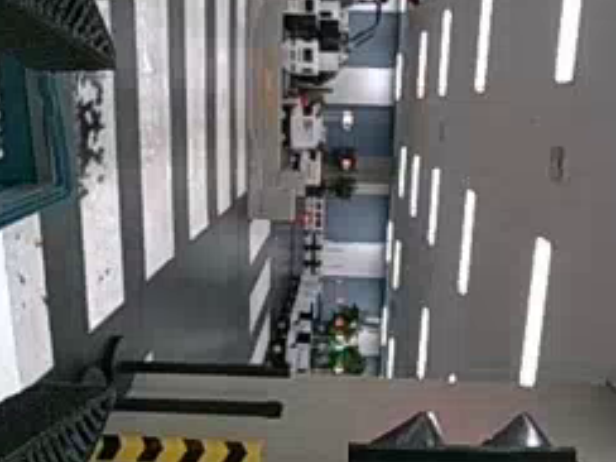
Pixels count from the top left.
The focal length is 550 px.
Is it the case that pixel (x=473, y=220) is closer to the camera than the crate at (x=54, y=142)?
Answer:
No
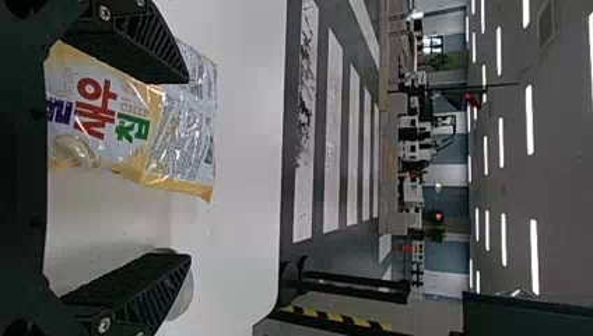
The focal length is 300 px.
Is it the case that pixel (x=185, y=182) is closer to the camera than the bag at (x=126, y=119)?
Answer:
No
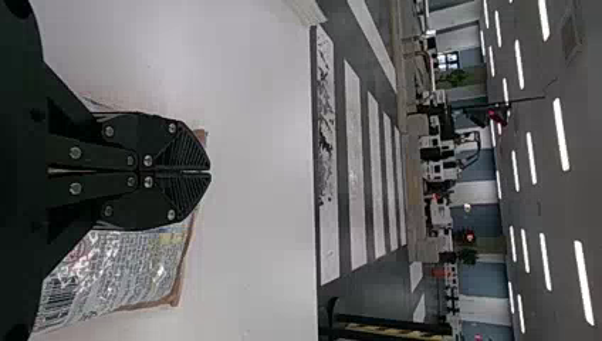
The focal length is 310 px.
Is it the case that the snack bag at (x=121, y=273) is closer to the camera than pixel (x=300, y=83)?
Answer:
Yes
